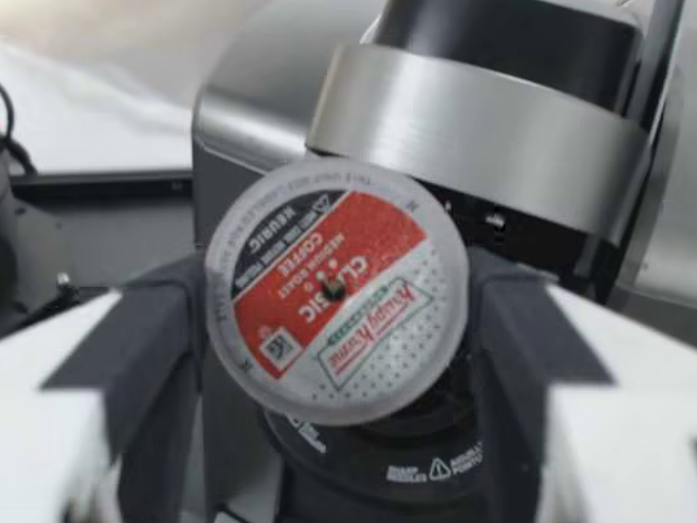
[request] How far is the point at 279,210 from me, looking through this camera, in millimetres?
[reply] 121
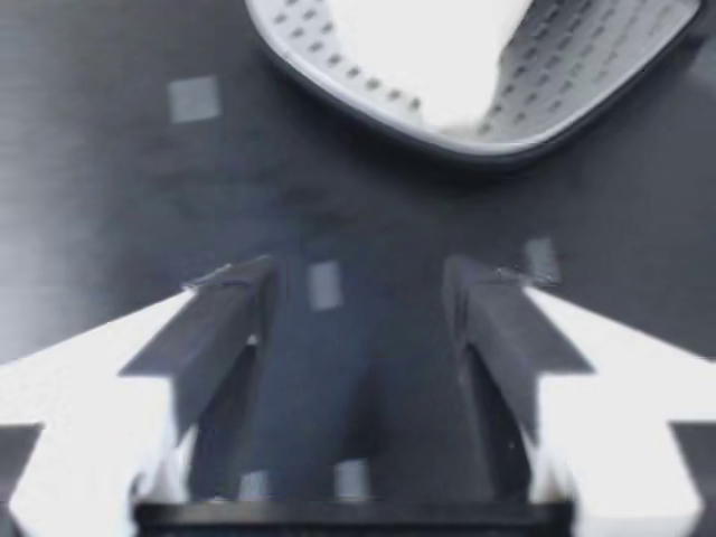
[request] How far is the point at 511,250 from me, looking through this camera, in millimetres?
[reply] 295
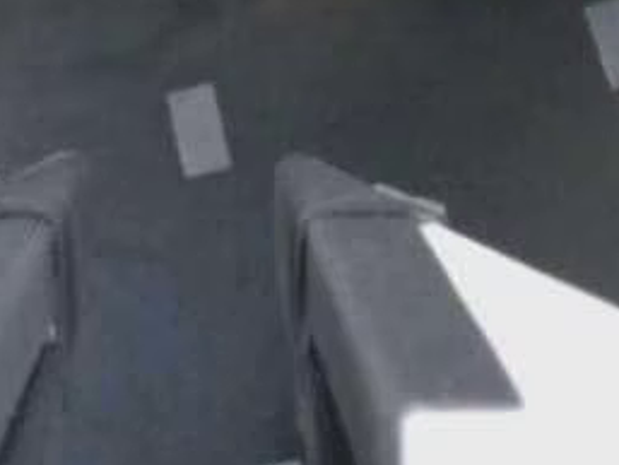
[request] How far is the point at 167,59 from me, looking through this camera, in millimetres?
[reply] 326
